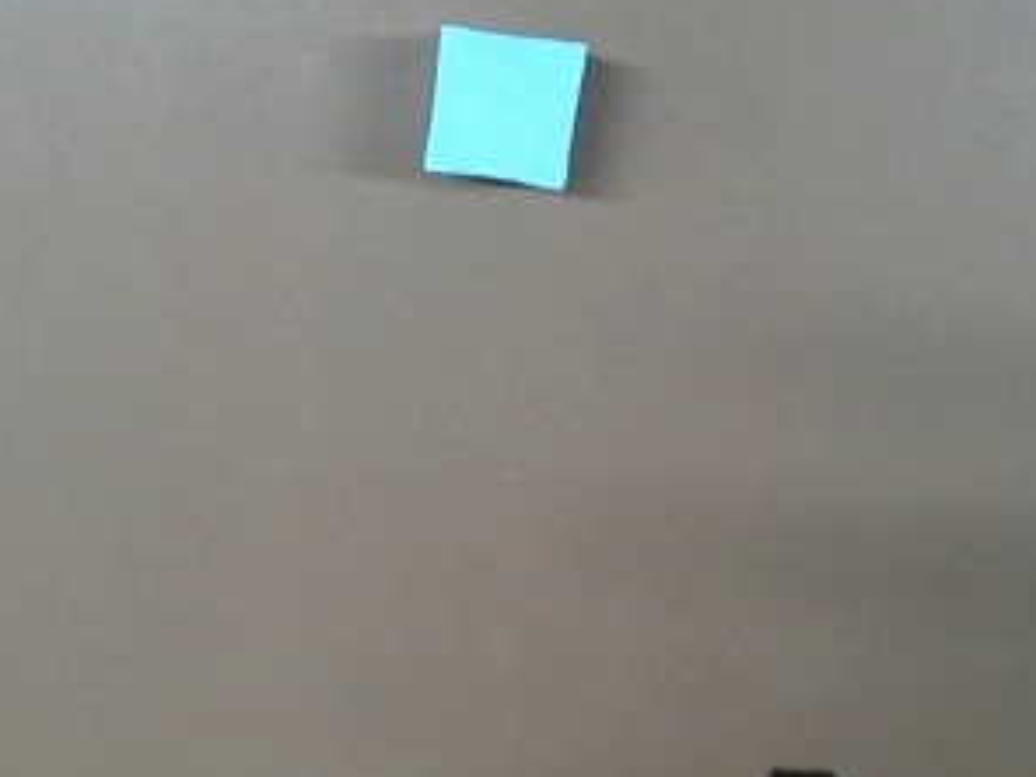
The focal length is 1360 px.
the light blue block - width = 6 cm
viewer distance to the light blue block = 56 cm
